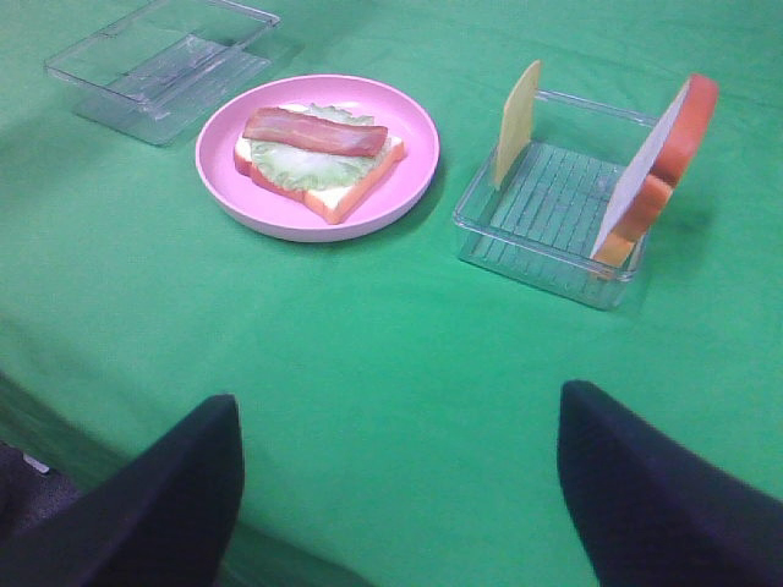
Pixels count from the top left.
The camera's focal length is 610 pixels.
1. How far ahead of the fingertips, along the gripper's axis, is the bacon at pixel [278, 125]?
43.8 centimetres
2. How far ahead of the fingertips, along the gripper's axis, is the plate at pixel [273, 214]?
38.0 centimetres
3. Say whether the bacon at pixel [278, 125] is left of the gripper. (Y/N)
Y
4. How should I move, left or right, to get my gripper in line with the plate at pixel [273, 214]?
left
